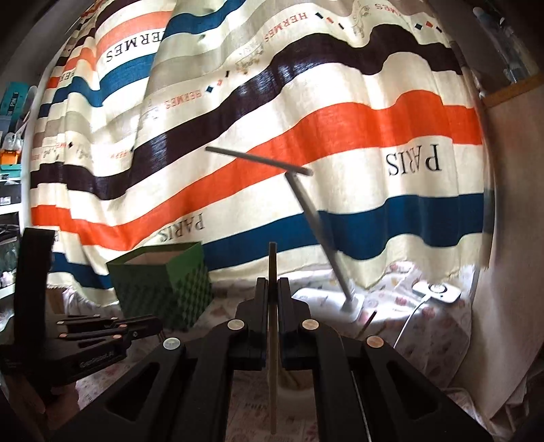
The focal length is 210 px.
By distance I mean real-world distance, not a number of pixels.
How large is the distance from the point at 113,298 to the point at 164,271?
29.4cm

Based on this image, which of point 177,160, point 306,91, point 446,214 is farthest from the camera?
point 177,160

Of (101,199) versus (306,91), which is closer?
(306,91)

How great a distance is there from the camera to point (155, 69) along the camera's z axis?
0.287 meters

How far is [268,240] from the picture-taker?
0.400 meters

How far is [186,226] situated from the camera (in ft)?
1.464

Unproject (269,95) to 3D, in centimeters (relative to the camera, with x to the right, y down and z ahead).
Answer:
(-0.4, -23.0, 30.5)

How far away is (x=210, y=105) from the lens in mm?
370

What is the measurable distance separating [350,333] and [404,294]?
5.24 inches

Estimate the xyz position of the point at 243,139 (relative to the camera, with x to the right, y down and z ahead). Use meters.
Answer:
(-0.053, -0.167, 0.360)

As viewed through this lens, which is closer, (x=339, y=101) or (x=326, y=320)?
(x=339, y=101)

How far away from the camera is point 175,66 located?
29.7 cm

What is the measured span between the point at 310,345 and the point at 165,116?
1.352ft

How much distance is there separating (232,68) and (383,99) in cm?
28.6

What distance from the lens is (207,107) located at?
14.59 inches

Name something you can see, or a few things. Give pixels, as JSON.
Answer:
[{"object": "single wooden chopstick", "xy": [272, 340]}]

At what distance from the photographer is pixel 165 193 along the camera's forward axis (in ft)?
1.244

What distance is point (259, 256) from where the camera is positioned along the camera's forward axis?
41.1 cm
